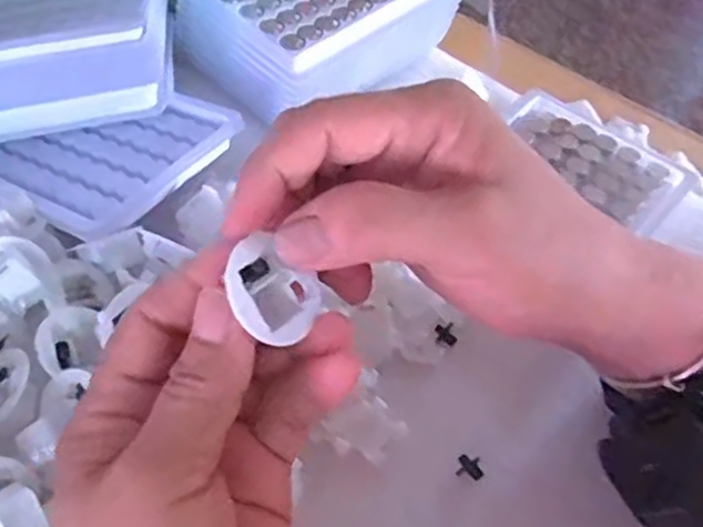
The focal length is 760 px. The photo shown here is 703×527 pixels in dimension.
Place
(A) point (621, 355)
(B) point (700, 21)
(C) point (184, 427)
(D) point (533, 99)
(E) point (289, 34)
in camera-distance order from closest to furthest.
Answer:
(C) point (184, 427) → (A) point (621, 355) → (E) point (289, 34) → (D) point (533, 99) → (B) point (700, 21)

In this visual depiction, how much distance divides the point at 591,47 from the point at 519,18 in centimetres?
15.6

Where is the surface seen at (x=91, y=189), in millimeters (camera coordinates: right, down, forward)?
(-114, -32, 326)

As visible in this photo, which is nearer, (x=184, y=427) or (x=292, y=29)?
(x=184, y=427)

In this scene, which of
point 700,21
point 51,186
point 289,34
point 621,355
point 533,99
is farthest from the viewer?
point 700,21

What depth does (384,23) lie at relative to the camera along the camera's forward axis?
0.392 meters

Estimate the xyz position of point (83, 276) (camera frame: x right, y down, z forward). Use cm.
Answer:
(-11.2, 0.6, 31.2)

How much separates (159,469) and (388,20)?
27.8cm

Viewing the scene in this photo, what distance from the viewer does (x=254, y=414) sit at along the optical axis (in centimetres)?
23.6

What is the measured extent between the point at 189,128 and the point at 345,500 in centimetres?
18.3

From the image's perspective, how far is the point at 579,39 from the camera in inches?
61.25

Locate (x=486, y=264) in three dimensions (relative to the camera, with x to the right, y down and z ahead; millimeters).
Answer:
(38, 0, 216)

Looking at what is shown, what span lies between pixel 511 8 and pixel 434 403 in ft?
4.665

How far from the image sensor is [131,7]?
33.2 centimetres

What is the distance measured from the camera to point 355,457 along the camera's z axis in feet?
0.953

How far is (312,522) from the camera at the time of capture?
27.5 cm

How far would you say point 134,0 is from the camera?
1.109 feet

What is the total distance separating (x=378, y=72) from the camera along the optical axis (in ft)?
1.320

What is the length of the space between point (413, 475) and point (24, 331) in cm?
16.3

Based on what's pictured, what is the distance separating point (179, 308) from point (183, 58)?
9.10 inches

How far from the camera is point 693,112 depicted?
150.9 cm

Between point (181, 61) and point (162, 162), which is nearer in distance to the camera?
point (162, 162)

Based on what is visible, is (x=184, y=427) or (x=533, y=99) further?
(x=533, y=99)
